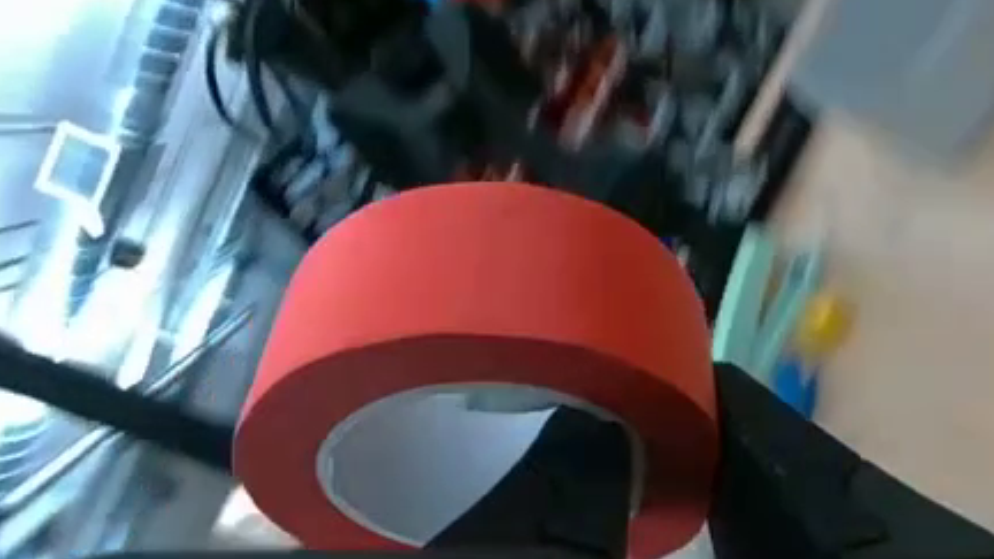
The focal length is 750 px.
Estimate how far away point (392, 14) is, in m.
0.357
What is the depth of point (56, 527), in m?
3.972
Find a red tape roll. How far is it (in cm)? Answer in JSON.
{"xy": [484, 288], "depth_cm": 8.2}
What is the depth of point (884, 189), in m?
0.526
